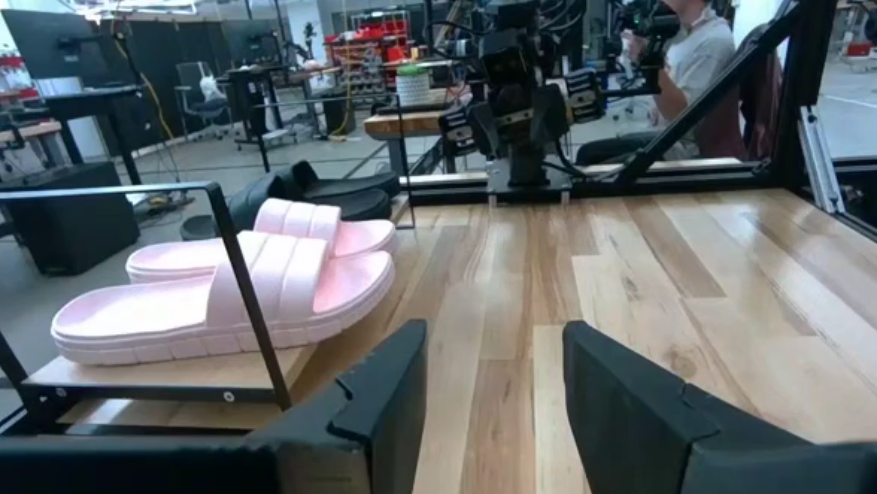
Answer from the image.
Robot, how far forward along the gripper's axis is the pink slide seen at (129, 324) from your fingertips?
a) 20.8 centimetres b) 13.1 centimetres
a
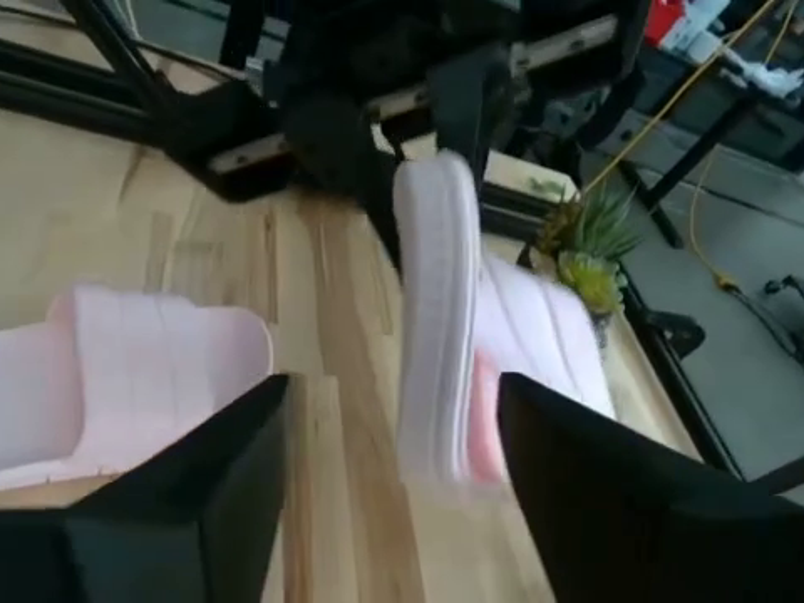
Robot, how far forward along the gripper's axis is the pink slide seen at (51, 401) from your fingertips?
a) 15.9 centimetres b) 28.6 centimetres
a
